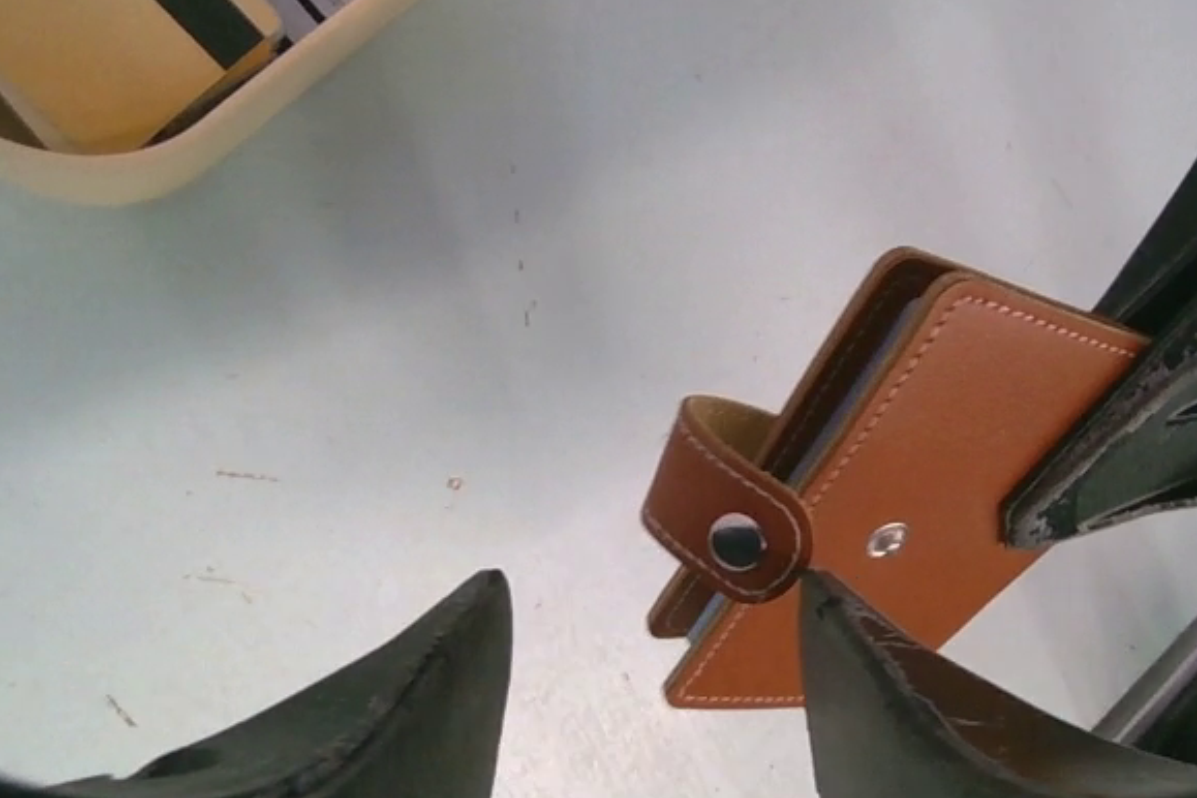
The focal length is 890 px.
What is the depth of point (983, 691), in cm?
9.2
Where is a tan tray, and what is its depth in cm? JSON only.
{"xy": [125, 178], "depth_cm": 19.8}
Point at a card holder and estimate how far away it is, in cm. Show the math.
Pixel: (854, 484)
Edges: (655, 635), (1094, 318)
Apparent size = sqrt((1094 - 655)**2 + (635 - 318)**2) = 541 px
Physical size ~ 10.0 cm
Distance = focal length * physical size / apparent size = 890 * 10.0 / 541 = 16.5 cm
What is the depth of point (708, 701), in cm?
18.0
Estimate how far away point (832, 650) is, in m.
0.120
